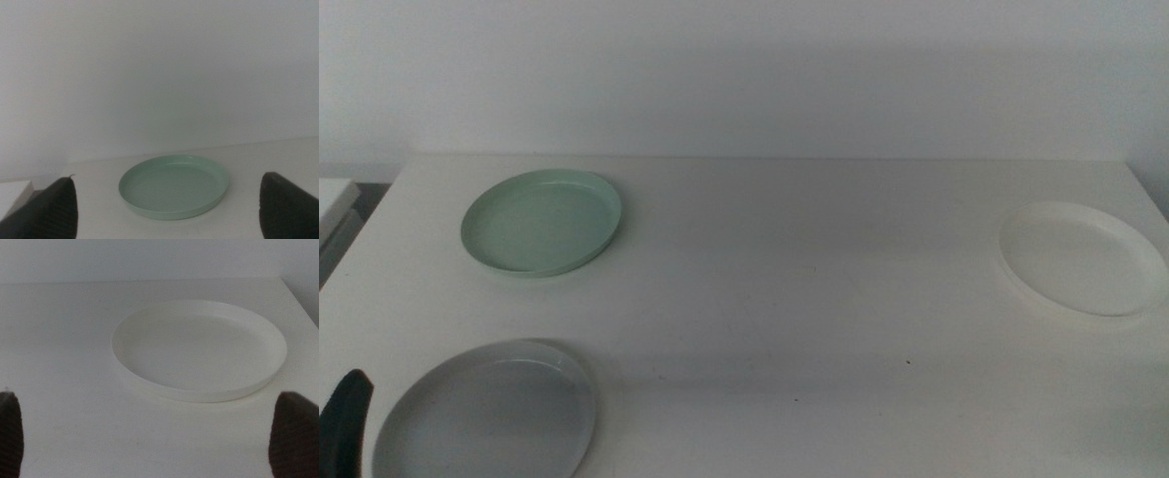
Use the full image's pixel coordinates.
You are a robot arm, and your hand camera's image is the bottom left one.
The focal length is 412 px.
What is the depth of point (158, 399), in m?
0.40
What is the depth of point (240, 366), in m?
0.43
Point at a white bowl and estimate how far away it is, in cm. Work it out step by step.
Pixel: (199, 349)
Endpoints: (113, 351), (287, 351)
Size in pixels = 287 − 113 = 174 px
True size ≈ 18.3 cm
Distance = focal length × true size ÷ size in pixels = 412 × 18.3 ÷ 174 = 43.3 cm
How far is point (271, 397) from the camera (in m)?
0.39
